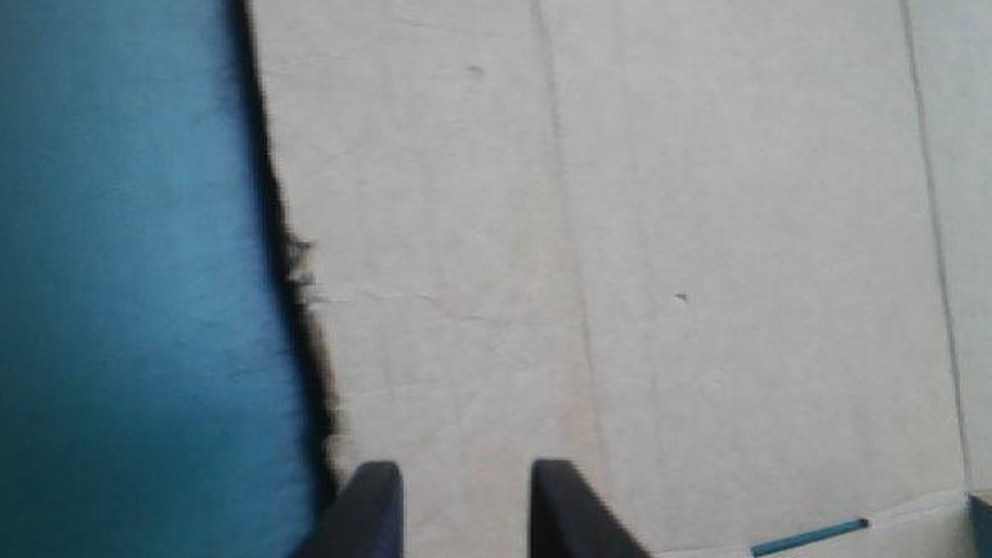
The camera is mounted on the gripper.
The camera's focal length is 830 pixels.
**Give the lateral move that would center the gripper on the thin slit seen at (809, 536). [meters] No need to be exact.**
0.12 right

**How much reach is still needed along the approach axis to get level with the thin slit seen at (809, 536) (meters)? No need to be exact. Digits only.**
0.15

**As seen by the hand camera, should the hand move up or down to line up on the thin slit seen at (809, 536)?**
down

